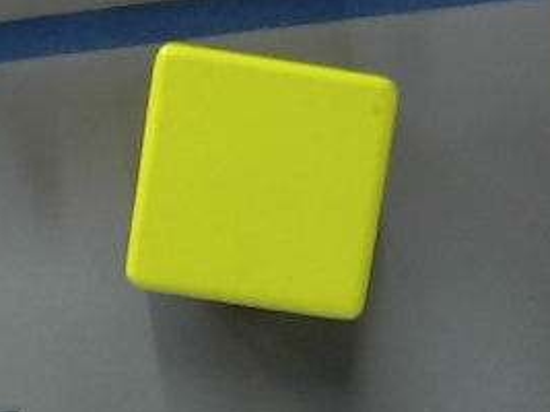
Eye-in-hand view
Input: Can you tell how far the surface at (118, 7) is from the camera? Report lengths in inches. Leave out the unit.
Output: 9.0
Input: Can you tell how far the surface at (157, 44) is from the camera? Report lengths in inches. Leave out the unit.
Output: 9.1
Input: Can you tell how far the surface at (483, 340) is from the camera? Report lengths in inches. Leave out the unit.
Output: 9.8
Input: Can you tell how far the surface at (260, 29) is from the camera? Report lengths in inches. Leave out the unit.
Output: 9.1
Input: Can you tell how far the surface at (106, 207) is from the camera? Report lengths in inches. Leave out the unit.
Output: 9.3
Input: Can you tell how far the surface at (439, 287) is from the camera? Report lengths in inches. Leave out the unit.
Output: 9.7
